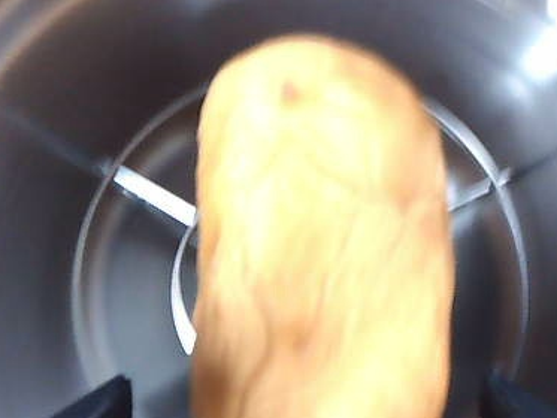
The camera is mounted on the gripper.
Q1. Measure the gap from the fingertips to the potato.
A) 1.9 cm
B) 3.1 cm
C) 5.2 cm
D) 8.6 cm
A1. A

